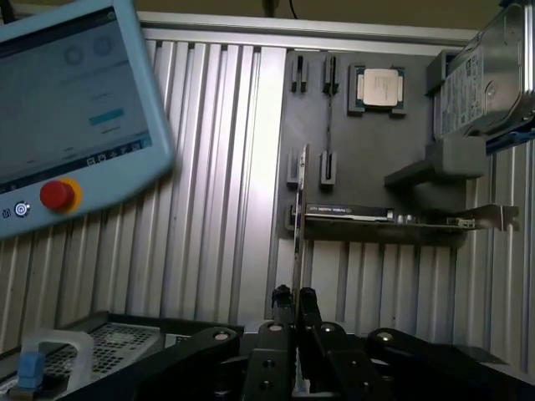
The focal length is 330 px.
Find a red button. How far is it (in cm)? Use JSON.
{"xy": [56, 192], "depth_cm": 32.8}
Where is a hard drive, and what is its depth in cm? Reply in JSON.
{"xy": [486, 98], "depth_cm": 26.6}
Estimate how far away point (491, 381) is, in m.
0.078
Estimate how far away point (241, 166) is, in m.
0.376
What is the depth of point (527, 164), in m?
0.366
